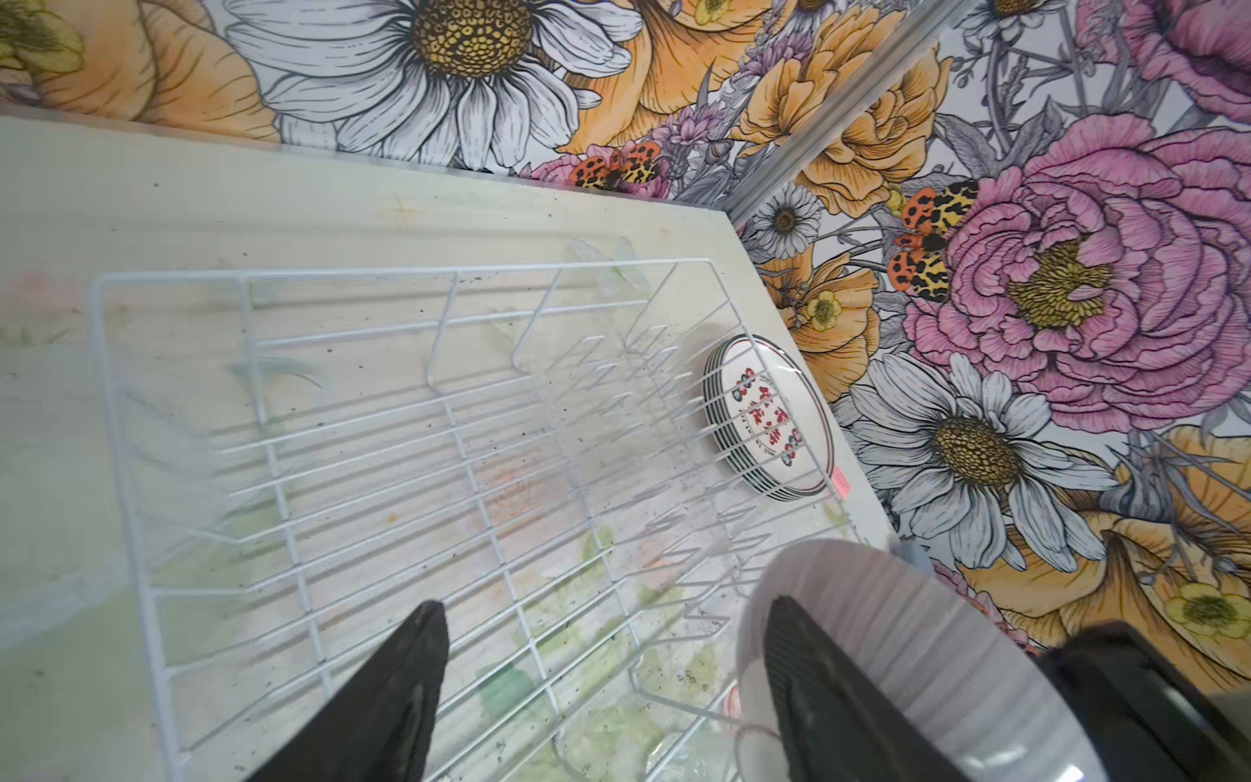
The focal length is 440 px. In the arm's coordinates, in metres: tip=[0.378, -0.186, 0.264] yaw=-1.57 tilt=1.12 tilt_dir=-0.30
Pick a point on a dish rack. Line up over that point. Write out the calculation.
Dish rack: at (384, 438)
Where the gripper would land: (394, 666)
Error right in the image ~ -0.040 m
Error up in the image ~ 0.134 m
Image right, in the arm's axes = (cos(yaw), sin(yaw)) = (cos(-1.57), sin(-1.57)) = (0.001, -1.000)
Image up, in the arm's axes = (-sin(yaw), cos(yaw)) = (1.000, 0.001)
Move = error right * image right + error up * image up = -0.040 * (0.001, -1.000) + 0.134 * (1.000, 0.001) = (0.134, 0.040) m
Target = tip + move = (0.378, -0.186) + (0.134, 0.040) = (0.512, -0.146) m
Length of the move = sqrt(0.134**2 + 0.040**2) = 0.140 m
Lined up to begin with (within 0.02 m)? 0.140 >= 0.02, so no
